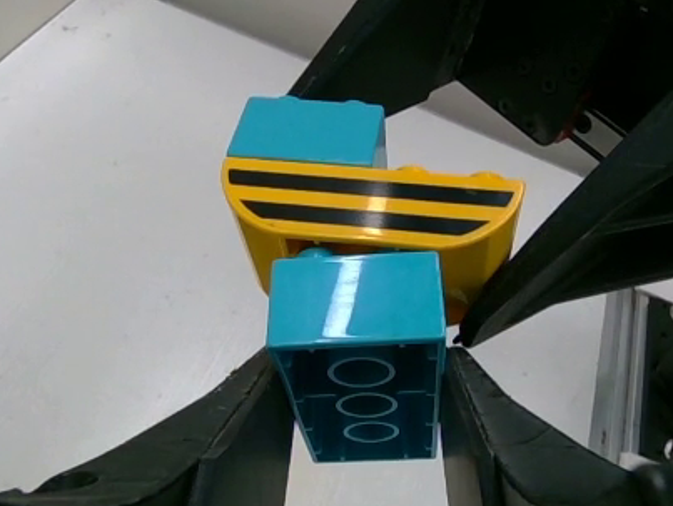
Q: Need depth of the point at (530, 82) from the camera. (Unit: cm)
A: That's 19.4 cm.
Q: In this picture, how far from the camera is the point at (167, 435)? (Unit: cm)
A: I'd say 9.3 cm.
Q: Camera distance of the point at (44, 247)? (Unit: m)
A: I'd say 0.596 m.
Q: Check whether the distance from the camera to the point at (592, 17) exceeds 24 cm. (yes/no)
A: No
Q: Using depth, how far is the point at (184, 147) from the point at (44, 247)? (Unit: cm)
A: They're about 17.8 cm apart.
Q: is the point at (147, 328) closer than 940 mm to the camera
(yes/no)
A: Yes
